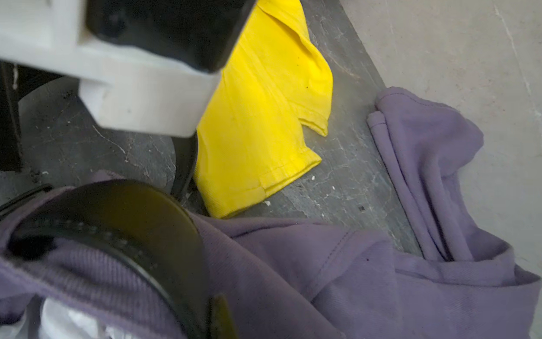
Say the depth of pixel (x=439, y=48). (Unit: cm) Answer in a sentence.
The estimated depth of pixel (x=439, y=48) from the camera is 44.6 cm.

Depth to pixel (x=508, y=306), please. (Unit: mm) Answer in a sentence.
Along the camera's viewing axis, pixel (x=508, y=306) is 344 mm out.

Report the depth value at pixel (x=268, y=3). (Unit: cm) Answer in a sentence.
The distance between the lens and pixel (x=268, y=3) is 37.5 cm.

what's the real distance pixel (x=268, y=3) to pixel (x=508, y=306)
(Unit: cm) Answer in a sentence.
Pixel (x=508, y=306) lies at a distance from pixel (x=268, y=3) of about 38.7 cm.

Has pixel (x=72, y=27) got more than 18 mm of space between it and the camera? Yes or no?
Yes.

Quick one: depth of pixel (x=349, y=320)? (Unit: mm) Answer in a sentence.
Measured from the camera, pixel (x=349, y=320) is 229 mm away.

